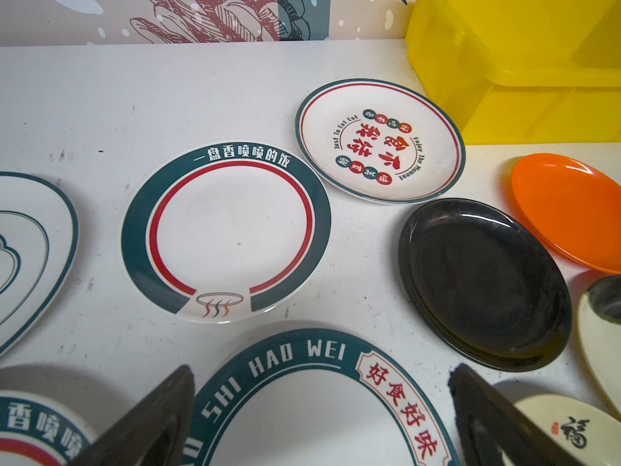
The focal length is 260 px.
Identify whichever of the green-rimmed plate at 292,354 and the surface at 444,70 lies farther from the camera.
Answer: The surface at 444,70.
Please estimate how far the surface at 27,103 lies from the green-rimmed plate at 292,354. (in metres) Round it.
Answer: Roughly 0.41 m.
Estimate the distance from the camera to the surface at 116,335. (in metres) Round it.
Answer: Roughly 0.20 m.
